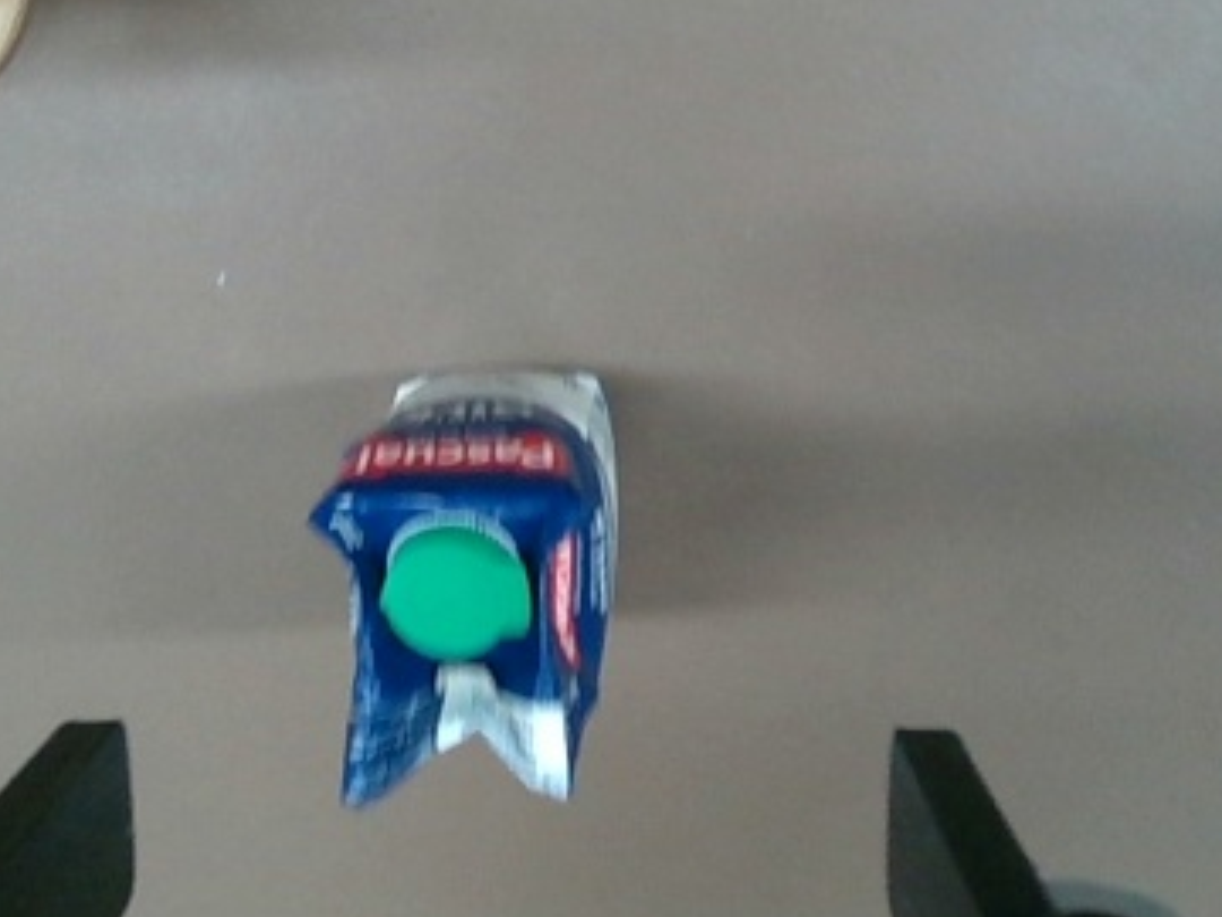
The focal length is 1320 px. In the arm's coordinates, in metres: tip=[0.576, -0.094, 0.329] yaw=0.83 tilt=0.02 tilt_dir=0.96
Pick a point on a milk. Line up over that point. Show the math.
Milk: pixel (466, 582)
Where the gripper would land: (534, 518)
Error right in the picture ≈ -0.016 m
Error up in the picture ≈ -0.013 m
Picture right, in the arm's axes = (cos(yaw), sin(yaw)) = (cos(0.83), sin(0.83)) = (0.675, 0.738)
Picture up, in the arm's axes = (-sin(yaw), cos(yaw)) = (-0.738, 0.675)
Move = error right × picture right + error up × picture up = -0.016 × (0.675, 0.738) + (-0.013) × (-0.738, 0.675) = (-0.001, -0.021) m
Goal = tip + move = (0.576, -0.094) + (-0.001, -0.021) = (0.575, -0.115) m
Length of the move = √((-0.001)² + (-0.021)²) = 0.021 m
Lined up before moving (within 0.02 m)? 0.021 ≥ 0.02, so no
